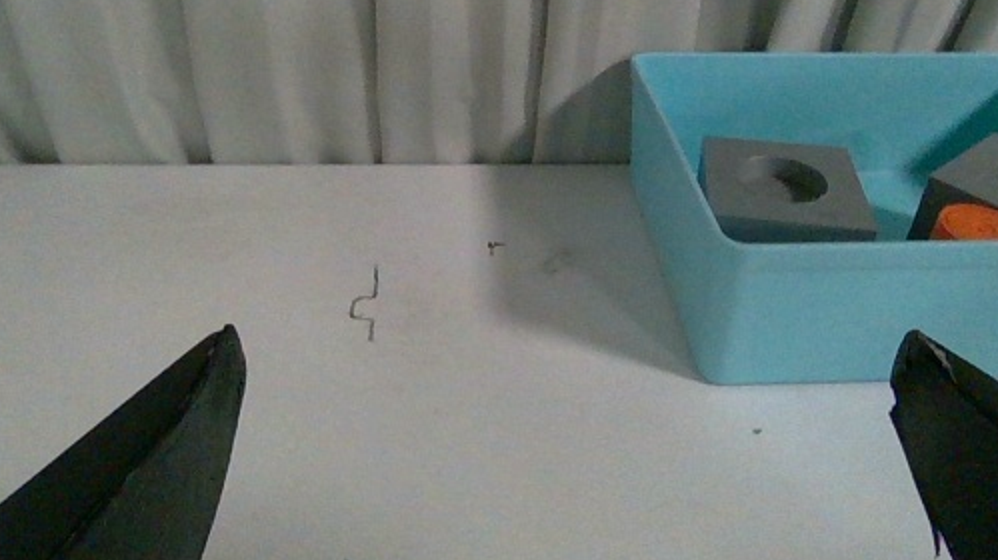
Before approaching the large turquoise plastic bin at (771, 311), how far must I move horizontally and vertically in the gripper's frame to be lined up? right: 14.0 cm, then down: 19.5 cm
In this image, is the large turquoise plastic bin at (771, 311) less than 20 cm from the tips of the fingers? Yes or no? no
